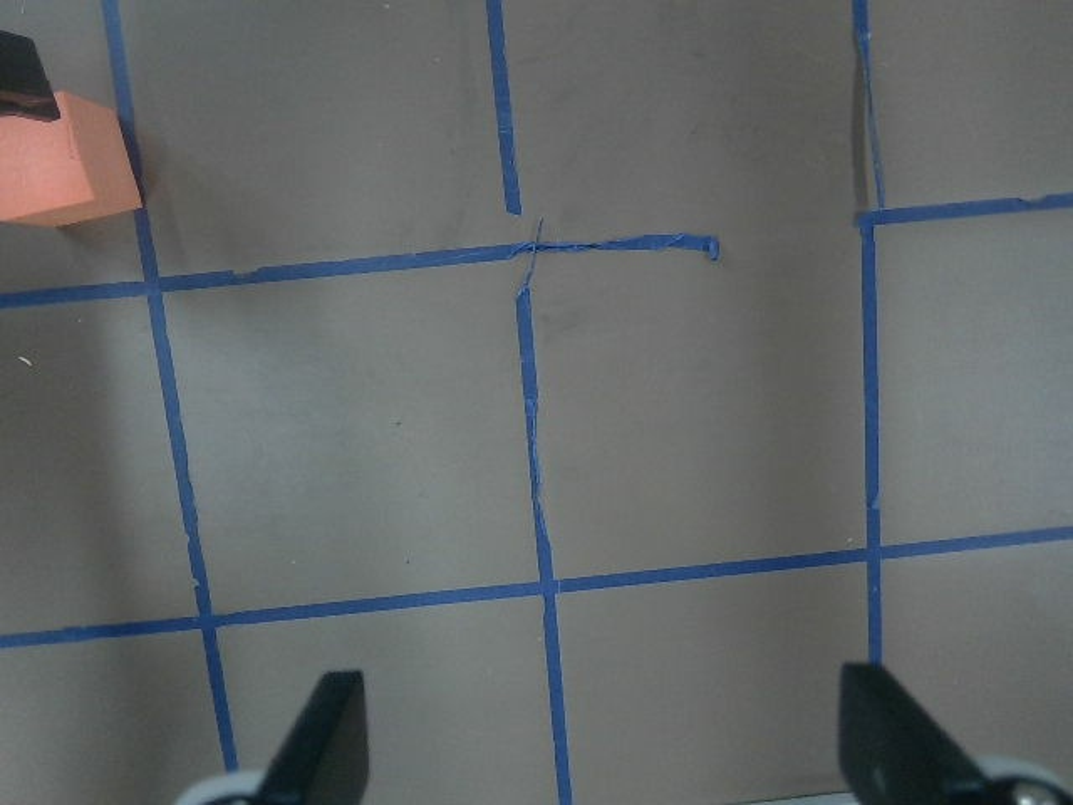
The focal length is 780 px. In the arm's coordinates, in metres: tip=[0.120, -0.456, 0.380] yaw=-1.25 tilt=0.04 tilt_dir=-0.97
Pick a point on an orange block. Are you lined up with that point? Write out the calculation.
Orange block: at (64, 168)
Where the gripper would land: (540, 437)
Offset right in the image: about -0.274 m
Offset up in the image: about 0.173 m
Image right, in the arm's axes = (cos(yaw), sin(yaw)) = (cos(-1.25), sin(-1.25)) = (0.315, -0.949)
Image up, in the arm's axes = (-sin(yaw), cos(yaw)) = (0.949, 0.315)
Move = offset right * image right + offset up * image up = -0.274 * (0.315, -0.949) + 0.173 * (0.949, 0.315) = (0.078, 0.315) m
Goal = tip + move = (0.120, -0.456) + (0.078, 0.315) = (0.198, -0.141) m
Distance to move = sqrt(0.078^2 + 0.315^2) = 0.325 m
Lined up (within 0.02 m)? 0.325 >= 0.02, so no
